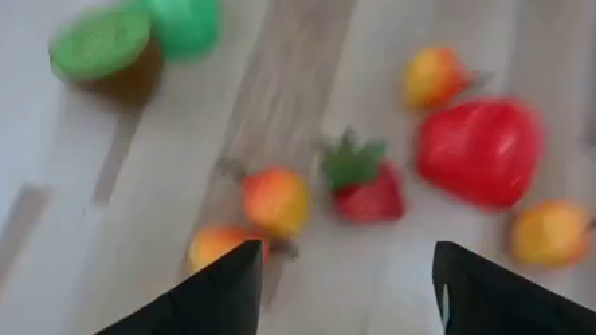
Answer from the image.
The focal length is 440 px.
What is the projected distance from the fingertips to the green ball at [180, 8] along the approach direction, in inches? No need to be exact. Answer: 5 inches
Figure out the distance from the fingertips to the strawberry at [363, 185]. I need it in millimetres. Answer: 80 millimetres
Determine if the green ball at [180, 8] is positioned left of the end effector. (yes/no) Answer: Yes
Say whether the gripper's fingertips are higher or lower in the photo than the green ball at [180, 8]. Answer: Lower
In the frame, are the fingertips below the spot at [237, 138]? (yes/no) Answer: Yes
